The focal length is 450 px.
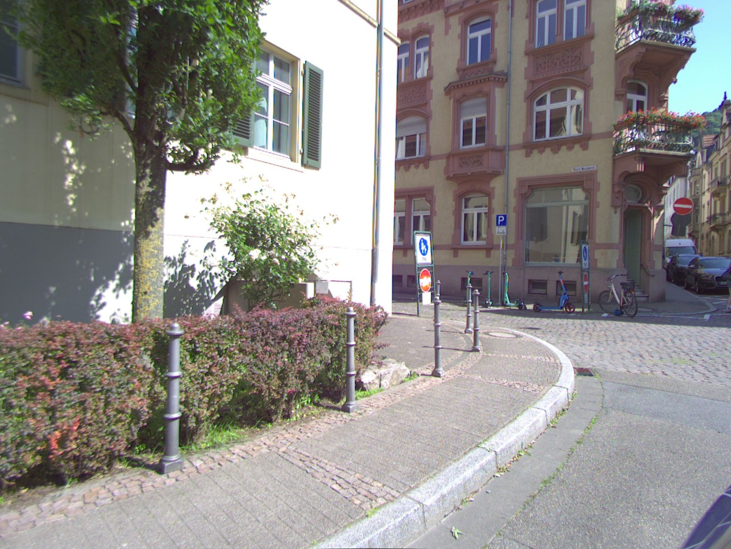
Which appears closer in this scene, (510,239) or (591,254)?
(591,254)

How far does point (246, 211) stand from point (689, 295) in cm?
1823

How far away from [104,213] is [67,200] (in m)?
0.43

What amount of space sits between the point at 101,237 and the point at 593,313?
12791 millimetres

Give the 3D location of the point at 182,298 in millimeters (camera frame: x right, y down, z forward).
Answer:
(-2621, 325, 6580)

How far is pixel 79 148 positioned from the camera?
17.9 feet

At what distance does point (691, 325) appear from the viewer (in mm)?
10375

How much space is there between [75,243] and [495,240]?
15.0m

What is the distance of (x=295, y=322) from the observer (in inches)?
147

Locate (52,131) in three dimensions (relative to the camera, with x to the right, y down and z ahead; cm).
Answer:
(-356, -157, 522)

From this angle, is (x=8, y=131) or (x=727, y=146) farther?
(x=727, y=146)

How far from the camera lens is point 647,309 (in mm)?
13804

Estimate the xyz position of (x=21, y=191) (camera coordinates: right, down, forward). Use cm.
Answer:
(-377, -87, 503)

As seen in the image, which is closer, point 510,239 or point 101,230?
point 101,230

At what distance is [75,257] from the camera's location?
545cm

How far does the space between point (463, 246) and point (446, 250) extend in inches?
33.7

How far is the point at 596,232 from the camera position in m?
15.6

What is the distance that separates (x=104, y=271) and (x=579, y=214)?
21.2 meters

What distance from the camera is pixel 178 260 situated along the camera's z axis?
253 inches

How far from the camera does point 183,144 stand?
441 cm

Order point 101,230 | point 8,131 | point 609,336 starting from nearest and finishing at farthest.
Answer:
point 8,131
point 101,230
point 609,336

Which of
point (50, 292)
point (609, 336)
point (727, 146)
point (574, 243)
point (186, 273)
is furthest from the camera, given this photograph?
point (727, 146)

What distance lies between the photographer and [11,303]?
4.98 meters
